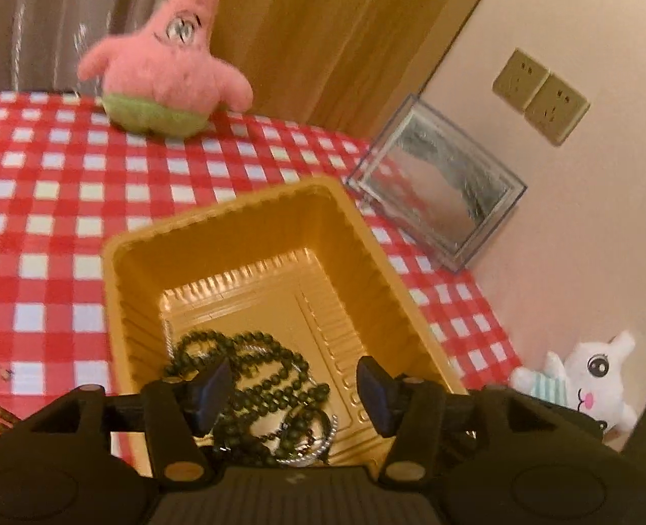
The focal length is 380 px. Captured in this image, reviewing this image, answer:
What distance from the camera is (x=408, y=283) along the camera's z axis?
48.9 cm

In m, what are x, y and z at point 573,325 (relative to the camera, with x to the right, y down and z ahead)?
(0.347, 0.083, 0.432)

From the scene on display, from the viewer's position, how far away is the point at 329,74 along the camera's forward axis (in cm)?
59.2

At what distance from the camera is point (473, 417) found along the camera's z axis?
83mm

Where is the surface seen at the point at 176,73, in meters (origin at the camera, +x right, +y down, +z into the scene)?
(-0.171, -0.228, 0.386)

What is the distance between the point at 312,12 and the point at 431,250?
407mm

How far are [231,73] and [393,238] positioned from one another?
0.325 meters

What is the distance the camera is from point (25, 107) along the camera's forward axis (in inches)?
14.96

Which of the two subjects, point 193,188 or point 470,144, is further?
point 470,144

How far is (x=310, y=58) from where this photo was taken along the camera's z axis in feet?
1.825

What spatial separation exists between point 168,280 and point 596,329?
0.514 metres

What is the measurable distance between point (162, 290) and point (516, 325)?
1.584 ft

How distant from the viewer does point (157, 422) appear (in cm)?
7.2

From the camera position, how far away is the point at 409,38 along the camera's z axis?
1.885ft

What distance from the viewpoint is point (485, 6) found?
0.531 m

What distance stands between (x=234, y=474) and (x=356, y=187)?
524 millimetres

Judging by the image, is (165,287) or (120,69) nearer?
(165,287)

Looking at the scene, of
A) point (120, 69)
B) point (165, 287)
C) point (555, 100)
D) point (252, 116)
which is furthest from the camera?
point (252, 116)

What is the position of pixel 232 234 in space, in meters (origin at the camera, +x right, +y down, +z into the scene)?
(-0.078, -0.025, 0.322)

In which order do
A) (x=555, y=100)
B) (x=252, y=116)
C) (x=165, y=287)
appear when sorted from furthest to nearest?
(x=252, y=116) > (x=555, y=100) > (x=165, y=287)

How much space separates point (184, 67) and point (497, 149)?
0.480 meters

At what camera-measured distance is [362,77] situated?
0.618 m

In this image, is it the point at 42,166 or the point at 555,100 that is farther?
the point at 555,100
